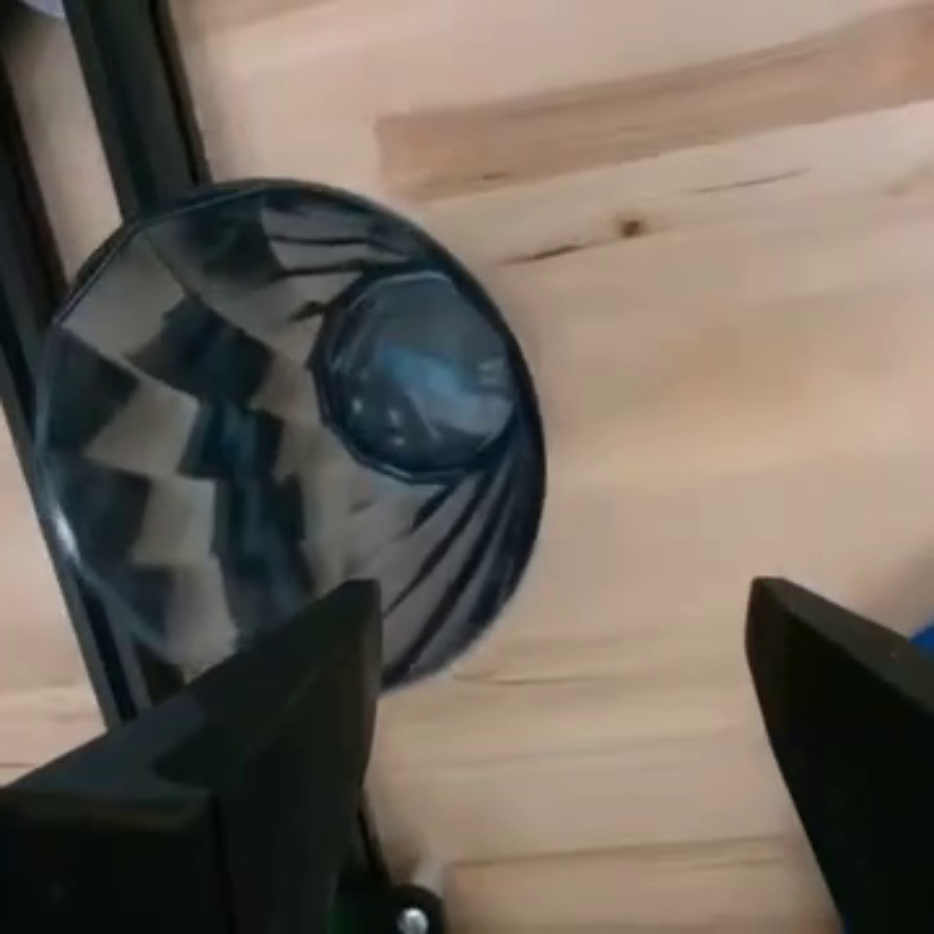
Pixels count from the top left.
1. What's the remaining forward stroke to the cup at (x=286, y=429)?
13.0 cm.
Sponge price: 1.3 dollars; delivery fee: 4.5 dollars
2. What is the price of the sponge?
1.3 dollars
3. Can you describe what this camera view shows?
A dark, see-through faceted container sits on a light wooden surface, next to some long black bars on the left. Two black gripper fingers reach in from the bottom corners, and a bit of something blue shows at the right edge.
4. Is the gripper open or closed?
It is open.
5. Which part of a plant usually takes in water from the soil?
The roots.
